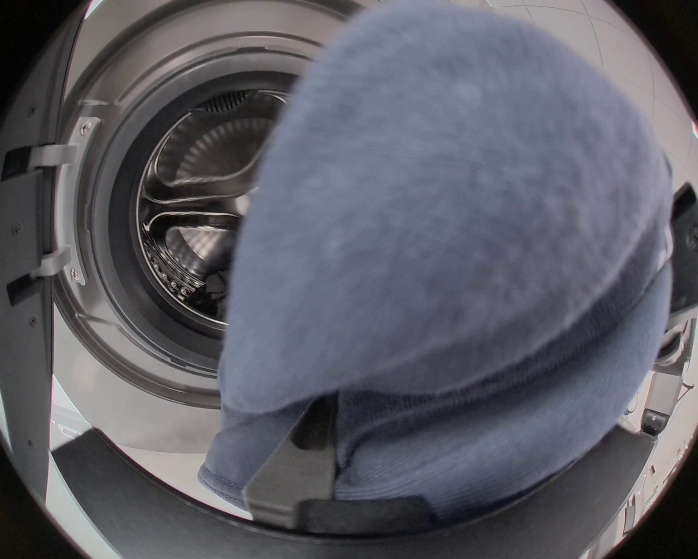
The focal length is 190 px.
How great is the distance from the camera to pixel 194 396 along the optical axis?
0.573 ft

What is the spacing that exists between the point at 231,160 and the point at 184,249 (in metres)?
0.226

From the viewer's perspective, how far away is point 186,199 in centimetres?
28.8

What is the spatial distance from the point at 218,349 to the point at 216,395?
7.1 centimetres

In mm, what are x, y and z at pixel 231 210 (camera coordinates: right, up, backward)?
(-245, 142, -345)

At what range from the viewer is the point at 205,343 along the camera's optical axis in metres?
0.186

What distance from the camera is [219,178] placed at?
297mm

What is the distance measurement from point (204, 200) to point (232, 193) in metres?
0.061

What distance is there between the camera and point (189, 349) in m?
0.159

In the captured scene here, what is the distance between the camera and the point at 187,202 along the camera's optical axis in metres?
0.291

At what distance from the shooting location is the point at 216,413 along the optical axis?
0.669 feet

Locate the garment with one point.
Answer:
(450, 241)

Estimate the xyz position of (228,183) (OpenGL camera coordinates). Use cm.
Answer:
(-23.6, 18.7, -30.9)

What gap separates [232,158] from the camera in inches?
11.99
